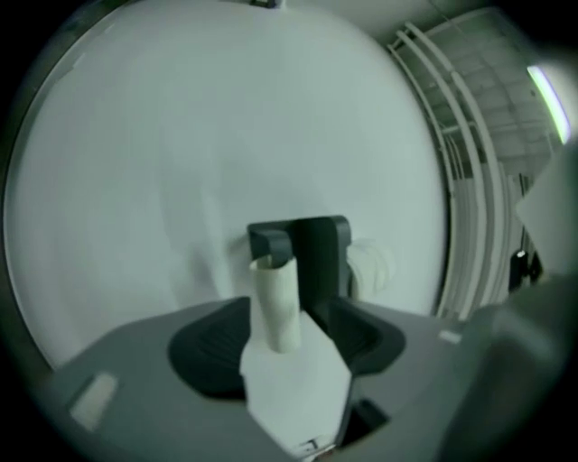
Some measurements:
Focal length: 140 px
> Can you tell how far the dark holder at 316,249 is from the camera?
0.168 m
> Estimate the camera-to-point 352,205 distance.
0.272 m
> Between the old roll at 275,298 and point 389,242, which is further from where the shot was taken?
point 389,242
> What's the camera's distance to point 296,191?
0.217 m
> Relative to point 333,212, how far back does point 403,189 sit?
0.135 m
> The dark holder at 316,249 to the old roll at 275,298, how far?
0.083 m
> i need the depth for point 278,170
0.203 m
